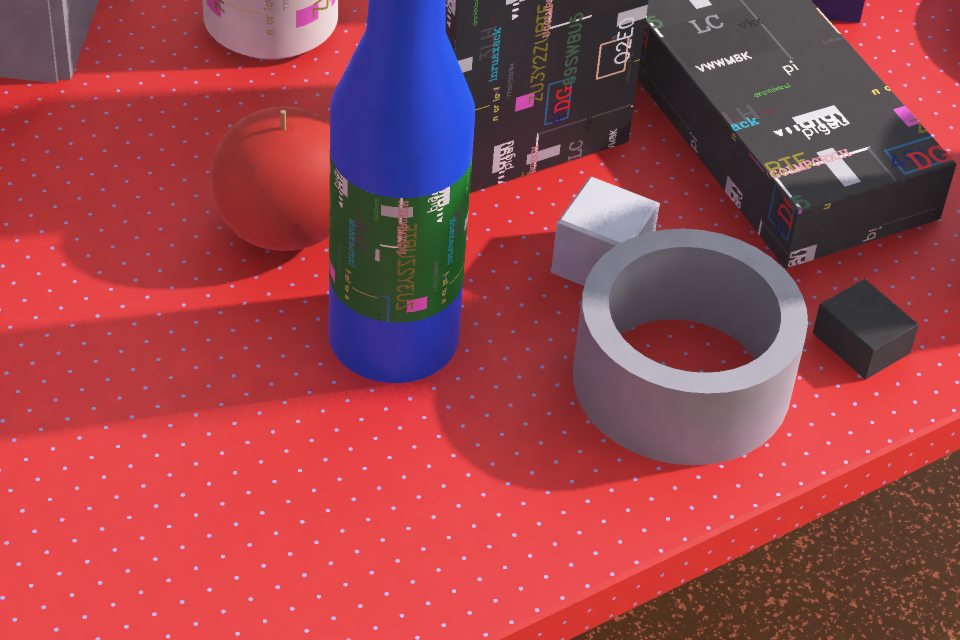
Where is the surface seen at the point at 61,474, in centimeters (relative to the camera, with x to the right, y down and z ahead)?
(-17.9, 6.6, 93.3)

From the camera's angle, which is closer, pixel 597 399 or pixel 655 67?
pixel 597 399

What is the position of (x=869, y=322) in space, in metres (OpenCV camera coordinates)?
(0.178, 0.001, 0.994)

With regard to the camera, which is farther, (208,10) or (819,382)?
(208,10)

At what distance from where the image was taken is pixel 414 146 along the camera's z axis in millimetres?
878

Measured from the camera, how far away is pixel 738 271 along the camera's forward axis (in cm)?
98.2

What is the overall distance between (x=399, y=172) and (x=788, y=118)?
0.255 metres

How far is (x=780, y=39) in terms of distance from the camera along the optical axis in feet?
3.611

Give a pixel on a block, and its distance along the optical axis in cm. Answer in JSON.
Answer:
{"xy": [598, 227], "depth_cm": 100.4}

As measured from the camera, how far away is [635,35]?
1.045m

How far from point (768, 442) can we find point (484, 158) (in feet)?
0.663

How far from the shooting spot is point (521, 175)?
1.076 m

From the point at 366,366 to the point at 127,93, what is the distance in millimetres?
226

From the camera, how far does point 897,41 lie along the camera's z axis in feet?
3.826

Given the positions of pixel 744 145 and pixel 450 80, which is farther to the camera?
pixel 744 145

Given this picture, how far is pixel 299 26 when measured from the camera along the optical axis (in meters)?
1.109

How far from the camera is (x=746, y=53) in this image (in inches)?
42.98

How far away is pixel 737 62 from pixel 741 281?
151 mm
